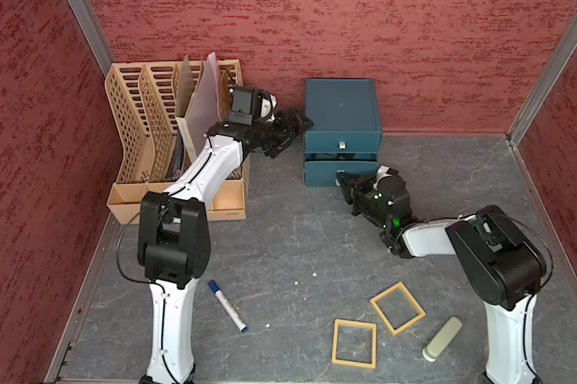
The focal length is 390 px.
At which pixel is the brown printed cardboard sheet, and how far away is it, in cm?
(187, 79), 98.6 cm
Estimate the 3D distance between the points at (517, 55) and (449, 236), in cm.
70.0
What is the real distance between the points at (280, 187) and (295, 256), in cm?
21.7
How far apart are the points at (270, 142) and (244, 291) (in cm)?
35.3
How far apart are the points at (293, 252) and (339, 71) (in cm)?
50.8
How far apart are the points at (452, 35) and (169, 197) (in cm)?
80.5
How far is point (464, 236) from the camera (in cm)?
57.5
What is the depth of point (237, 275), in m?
0.939
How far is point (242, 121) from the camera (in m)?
0.787
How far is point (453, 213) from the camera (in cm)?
105.8
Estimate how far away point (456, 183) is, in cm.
112.4
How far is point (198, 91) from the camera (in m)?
0.898
